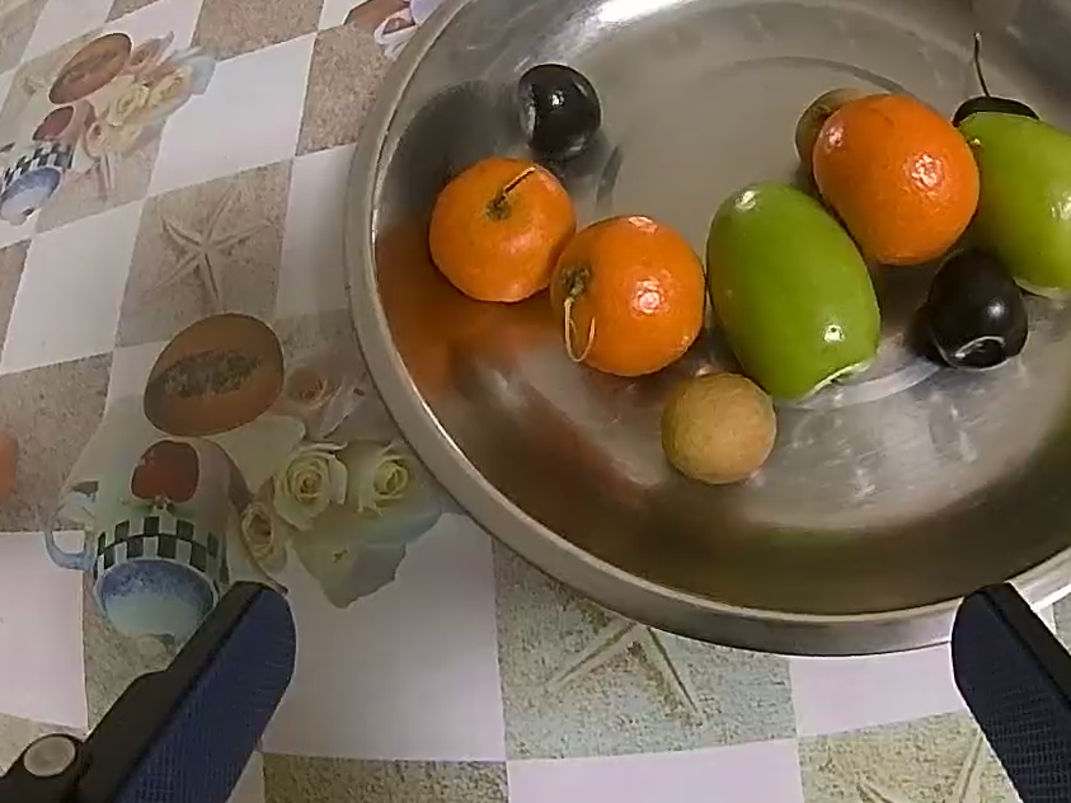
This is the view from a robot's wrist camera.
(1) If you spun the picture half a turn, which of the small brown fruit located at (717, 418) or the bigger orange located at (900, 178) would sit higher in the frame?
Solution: the small brown fruit
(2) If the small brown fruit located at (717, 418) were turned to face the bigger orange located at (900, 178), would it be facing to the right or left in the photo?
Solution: right
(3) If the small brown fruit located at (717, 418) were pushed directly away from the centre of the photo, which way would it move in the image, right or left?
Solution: right
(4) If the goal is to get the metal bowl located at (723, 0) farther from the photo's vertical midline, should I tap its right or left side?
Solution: left
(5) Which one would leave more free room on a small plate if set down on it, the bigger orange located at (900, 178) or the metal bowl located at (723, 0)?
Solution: the bigger orange
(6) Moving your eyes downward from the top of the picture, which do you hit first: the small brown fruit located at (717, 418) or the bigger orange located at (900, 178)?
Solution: the bigger orange
